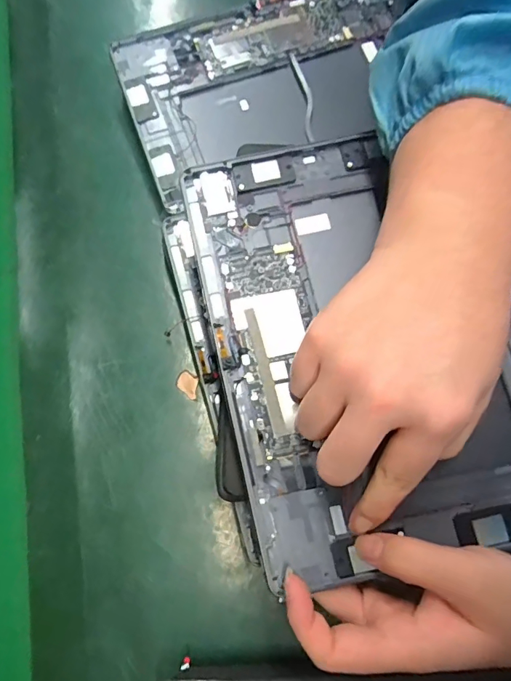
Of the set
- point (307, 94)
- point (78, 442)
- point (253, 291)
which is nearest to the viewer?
point (253, 291)

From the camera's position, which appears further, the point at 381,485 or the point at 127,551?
the point at 127,551

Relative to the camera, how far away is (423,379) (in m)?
0.194

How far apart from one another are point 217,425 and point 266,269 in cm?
10.5

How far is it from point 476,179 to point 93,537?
11.80 inches

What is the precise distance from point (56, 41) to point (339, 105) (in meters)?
0.257

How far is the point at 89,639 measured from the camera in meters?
0.268

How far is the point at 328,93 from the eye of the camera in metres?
0.384

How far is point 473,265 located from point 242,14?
0.316 m

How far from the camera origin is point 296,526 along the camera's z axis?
0.748 feet

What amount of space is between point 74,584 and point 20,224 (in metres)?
0.279

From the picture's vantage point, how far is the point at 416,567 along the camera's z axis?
0.203 meters

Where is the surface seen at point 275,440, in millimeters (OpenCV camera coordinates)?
(9, 58, 244)

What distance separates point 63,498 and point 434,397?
24.7 centimetres

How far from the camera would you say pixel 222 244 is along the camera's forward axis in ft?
0.927

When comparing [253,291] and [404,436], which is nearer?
[404,436]

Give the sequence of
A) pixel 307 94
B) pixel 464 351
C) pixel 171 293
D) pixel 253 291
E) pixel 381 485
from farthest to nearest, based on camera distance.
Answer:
pixel 307 94 > pixel 171 293 > pixel 253 291 > pixel 381 485 > pixel 464 351

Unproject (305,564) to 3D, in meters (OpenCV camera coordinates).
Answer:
(0.025, 0.118, 0.222)

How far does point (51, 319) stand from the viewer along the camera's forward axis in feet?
1.091

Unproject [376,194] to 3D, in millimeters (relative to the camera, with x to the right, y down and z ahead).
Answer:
(71, -86, 301)

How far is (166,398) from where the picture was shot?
325mm

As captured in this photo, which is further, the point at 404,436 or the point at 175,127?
the point at 175,127

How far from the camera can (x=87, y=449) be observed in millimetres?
302
